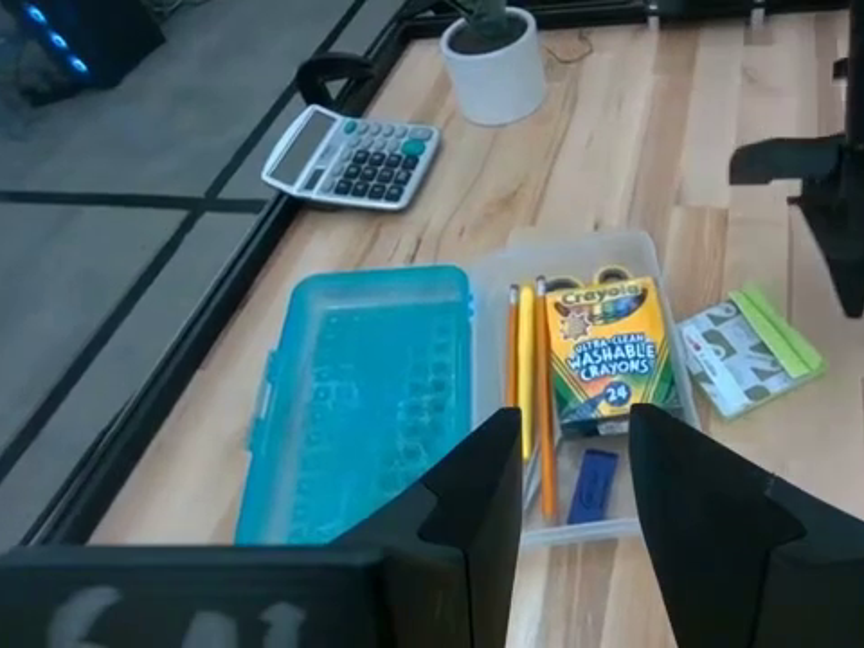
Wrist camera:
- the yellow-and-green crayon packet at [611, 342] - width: 8 centimeters.
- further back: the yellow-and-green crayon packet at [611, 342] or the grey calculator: The grey calculator.
